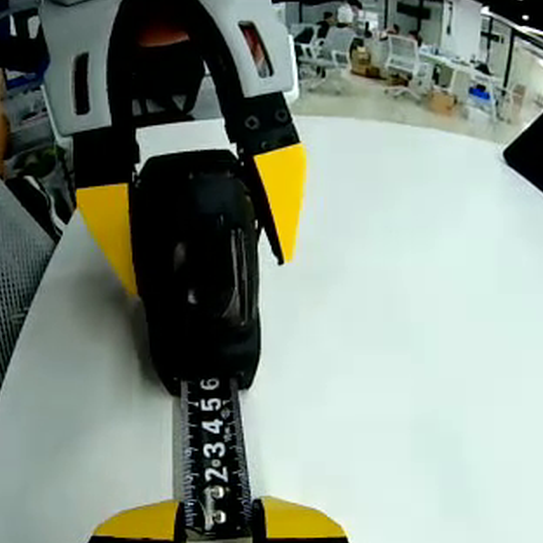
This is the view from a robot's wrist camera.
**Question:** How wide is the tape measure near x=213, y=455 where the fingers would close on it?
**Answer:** 2.3 cm

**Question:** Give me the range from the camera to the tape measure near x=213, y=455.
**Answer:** 12.9 cm

